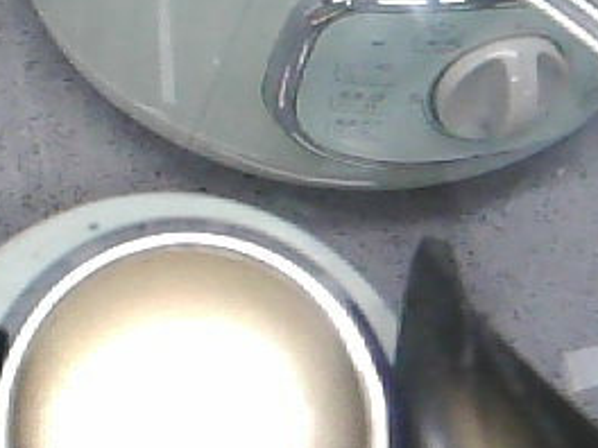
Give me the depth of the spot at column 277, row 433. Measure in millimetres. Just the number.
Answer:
110
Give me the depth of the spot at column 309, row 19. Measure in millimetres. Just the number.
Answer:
299
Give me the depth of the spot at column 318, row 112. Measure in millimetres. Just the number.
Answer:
326
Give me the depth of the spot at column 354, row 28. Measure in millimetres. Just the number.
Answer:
299
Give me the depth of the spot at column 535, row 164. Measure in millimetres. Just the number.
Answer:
416
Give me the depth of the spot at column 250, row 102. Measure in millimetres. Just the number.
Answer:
333
